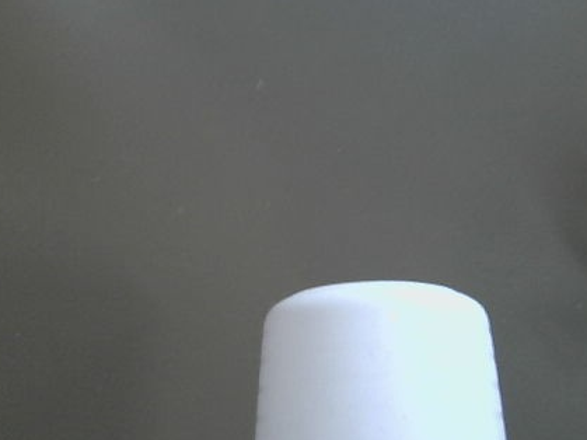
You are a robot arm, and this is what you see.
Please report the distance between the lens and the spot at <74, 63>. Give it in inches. The camera is 9.9 in from the spot at <74, 63>.
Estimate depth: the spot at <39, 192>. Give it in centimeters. 24.7 cm.
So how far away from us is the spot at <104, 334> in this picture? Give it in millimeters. 251 mm, roughly.
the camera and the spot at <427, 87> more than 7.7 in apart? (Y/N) Y
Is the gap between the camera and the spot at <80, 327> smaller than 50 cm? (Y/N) Y
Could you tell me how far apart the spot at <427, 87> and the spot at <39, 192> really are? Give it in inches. Roughly 6.5 in in a straight line.
